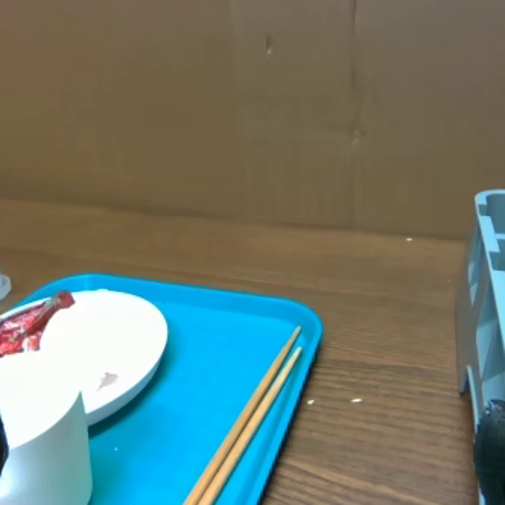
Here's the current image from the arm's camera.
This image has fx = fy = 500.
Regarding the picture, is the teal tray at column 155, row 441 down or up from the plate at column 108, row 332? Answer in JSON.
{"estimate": "down"}
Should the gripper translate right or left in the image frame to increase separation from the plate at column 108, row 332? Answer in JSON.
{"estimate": "right"}
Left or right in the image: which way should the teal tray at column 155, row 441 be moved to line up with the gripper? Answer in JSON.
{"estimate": "right"}
